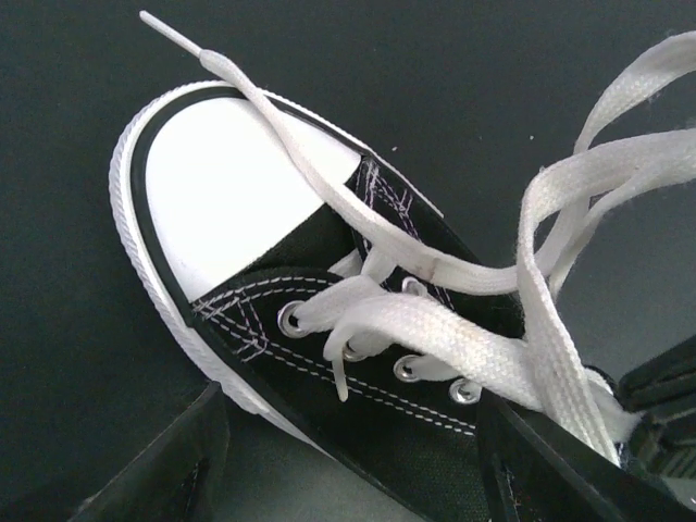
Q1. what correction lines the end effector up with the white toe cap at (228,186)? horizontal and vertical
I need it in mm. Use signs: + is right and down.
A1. (-32, -42)

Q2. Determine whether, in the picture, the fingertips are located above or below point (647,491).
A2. above

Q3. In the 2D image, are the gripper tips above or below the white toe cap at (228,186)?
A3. below

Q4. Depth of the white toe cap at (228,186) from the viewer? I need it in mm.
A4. 112

